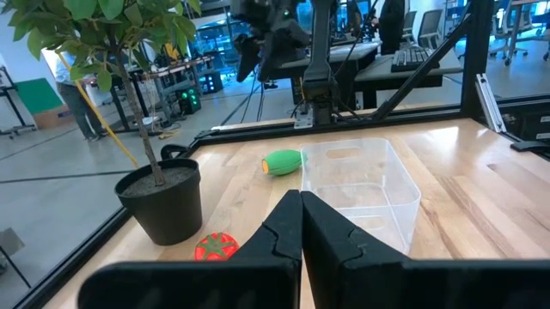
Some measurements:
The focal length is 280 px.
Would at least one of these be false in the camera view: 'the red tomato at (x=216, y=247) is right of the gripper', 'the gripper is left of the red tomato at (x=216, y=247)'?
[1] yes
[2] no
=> 1
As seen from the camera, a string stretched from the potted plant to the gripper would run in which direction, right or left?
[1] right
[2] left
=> 1
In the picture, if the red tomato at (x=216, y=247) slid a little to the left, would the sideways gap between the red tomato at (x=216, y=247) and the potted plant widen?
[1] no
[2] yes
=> 1
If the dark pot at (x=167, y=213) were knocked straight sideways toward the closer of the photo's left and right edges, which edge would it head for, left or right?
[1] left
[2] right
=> 1
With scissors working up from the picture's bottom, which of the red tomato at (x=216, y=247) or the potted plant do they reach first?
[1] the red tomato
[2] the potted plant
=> 1
